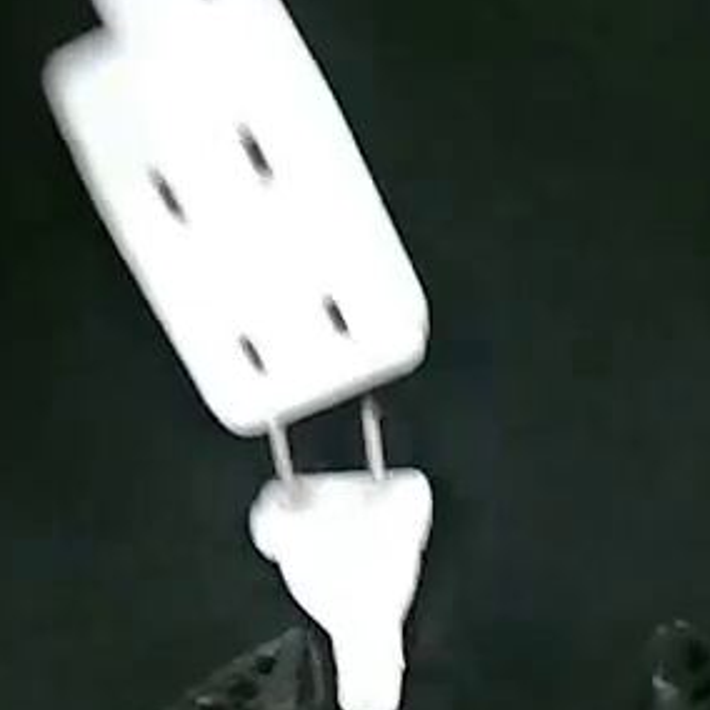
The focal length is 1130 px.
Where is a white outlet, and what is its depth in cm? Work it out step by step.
Pixel: (208, 138)
Opposite edges: (113, 233), (344, 117)
Size in pixels = sqrt((344 - 113)**2 + (233 - 117)**2) = 258 px
Physical size ~ 3.1 cm
Depth = focal length * physical size / size in pixels = 1130 * 3.1 / 258 = 13.6 cm
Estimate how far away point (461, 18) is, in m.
0.140
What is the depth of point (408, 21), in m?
0.141
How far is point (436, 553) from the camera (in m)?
0.173
